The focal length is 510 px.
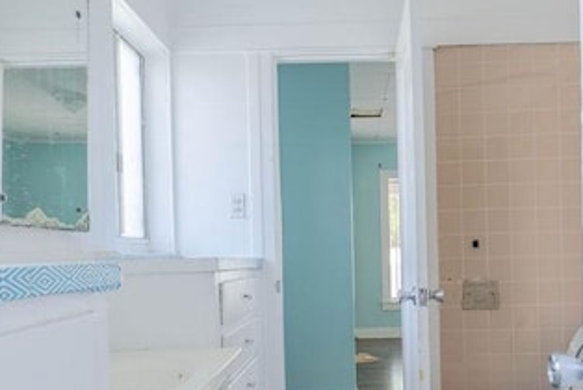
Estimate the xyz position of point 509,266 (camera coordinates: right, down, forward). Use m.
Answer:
(1.02, 0.34, 2.30)

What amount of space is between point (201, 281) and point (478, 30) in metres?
1.75

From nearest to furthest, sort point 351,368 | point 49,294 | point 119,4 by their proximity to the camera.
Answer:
1. point 49,294
2. point 119,4
3. point 351,368

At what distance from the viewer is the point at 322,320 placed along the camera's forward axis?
3656 mm

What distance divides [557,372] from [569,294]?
1985mm

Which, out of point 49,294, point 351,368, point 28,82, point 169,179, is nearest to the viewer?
point 49,294

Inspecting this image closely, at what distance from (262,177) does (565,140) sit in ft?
4.68

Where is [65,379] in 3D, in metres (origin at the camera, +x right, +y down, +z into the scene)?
(-0.31, 0.26, 0.70)

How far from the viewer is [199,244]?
2509 mm

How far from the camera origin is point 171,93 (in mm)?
2583

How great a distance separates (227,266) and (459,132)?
127cm

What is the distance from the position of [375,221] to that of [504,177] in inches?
152

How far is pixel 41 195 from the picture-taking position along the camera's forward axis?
147 centimetres

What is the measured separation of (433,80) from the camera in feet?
8.04

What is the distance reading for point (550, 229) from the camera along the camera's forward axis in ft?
7.55

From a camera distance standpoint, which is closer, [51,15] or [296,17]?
[51,15]

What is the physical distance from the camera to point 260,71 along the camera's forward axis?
8.43 ft

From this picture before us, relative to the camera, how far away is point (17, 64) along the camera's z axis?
1.41 m

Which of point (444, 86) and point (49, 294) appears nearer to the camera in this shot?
point (49, 294)

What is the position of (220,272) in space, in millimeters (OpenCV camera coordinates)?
(-245, 281, 1818)

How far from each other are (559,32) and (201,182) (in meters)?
1.83

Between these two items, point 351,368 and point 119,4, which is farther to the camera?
point 351,368

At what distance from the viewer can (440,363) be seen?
227cm
